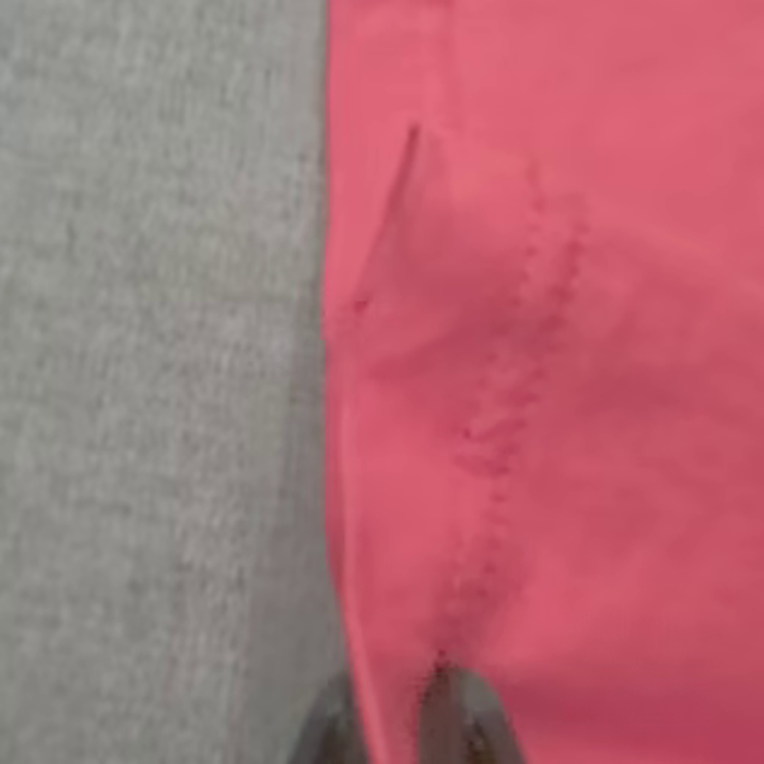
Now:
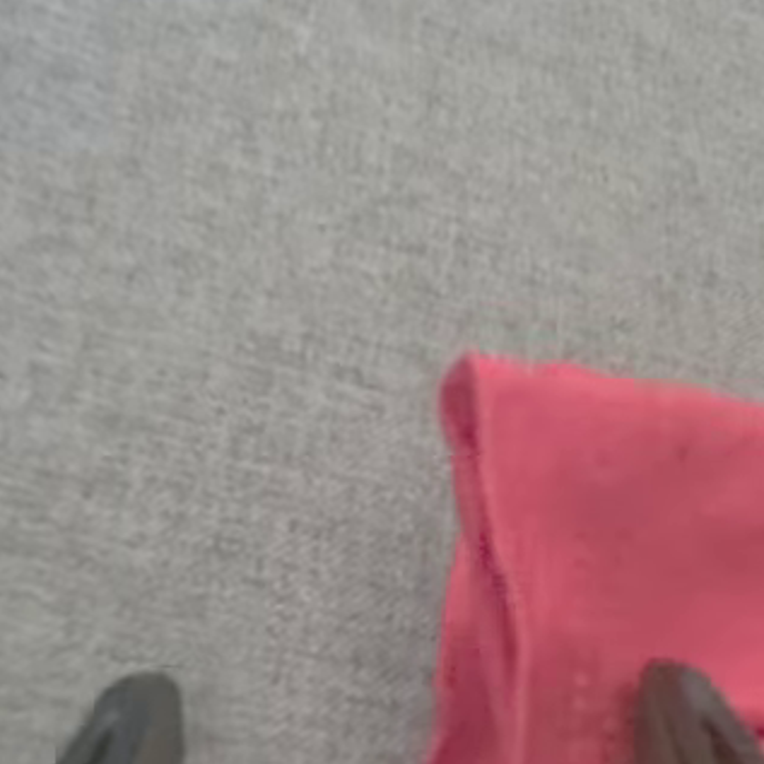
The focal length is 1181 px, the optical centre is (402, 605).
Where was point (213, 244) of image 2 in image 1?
out of view
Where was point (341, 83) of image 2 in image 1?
out of view
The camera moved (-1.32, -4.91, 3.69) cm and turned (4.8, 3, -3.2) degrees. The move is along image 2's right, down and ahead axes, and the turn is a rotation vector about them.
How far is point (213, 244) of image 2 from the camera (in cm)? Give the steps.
Same point in image 1: out of view, so can't triangulate
Depth ≈ 12.9 cm
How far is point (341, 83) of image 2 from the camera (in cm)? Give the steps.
Same point in image 1: out of view, so can't triangulate
Depth ≈ 14.9 cm
